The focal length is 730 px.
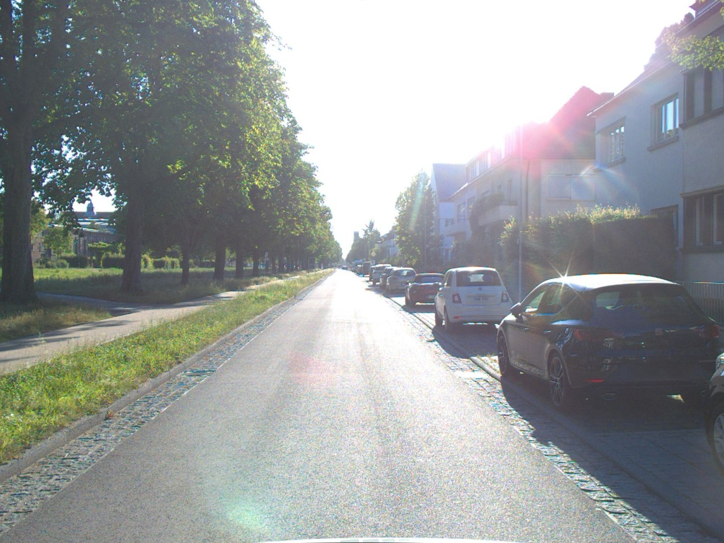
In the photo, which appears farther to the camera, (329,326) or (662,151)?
(662,151)

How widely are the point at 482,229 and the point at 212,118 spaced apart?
2854cm

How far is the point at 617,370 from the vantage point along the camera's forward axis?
7.47 metres

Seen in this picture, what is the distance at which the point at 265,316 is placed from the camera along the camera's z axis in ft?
74.3

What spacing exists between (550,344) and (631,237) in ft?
37.8

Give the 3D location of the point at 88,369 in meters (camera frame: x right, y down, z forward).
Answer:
(-3.66, 1.24, 9.74)

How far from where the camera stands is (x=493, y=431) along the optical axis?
280 inches

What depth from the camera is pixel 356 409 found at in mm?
8078

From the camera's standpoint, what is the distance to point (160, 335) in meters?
14.2

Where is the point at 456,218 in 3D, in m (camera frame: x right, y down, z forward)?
(8.17, -4.37, 62.86)

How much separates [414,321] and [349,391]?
11764 millimetres

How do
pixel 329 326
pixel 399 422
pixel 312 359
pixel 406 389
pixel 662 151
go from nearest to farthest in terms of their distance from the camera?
1. pixel 399 422
2. pixel 406 389
3. pixel 312 359
4. pixel 329 326
5. pixel 662 151

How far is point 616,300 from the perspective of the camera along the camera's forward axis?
7754 mm

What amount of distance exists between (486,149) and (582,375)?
152ft

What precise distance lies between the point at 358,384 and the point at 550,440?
3.42 m

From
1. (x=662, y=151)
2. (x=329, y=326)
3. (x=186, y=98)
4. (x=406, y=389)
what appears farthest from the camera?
(x=186, y=98)

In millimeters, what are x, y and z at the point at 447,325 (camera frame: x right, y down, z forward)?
(2074, 1247, 17646)

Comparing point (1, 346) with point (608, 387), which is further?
point (1, 346)

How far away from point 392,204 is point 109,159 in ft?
161

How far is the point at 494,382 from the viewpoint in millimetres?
10365

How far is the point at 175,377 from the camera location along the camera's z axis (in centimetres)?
1084

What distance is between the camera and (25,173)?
1893 cm

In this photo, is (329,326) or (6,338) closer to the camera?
(6,338)
